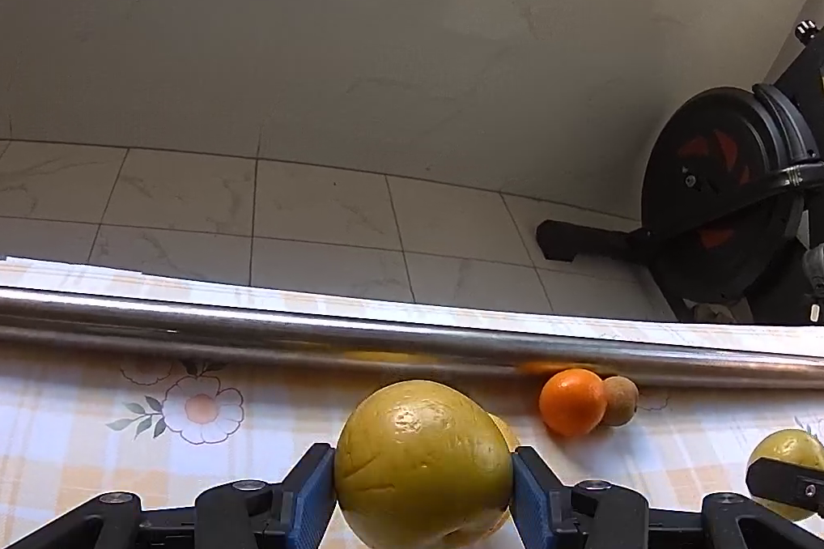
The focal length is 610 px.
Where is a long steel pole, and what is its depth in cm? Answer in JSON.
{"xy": [269, 326], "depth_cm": 28.9}
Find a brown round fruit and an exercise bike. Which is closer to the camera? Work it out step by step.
Brown round fruit: pixel (622, 400), depth ≈ 32.9 cm
Exercise bike: pixel (731, 189), depth ≈ 108.5 cm
Depths: 32.9 < 108.5
Answer: brown round fruit
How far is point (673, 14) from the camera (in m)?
1.184
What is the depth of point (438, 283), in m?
1.185
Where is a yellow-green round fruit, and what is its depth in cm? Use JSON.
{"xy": [423, 469], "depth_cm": 12.8}
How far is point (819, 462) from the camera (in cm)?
23.5
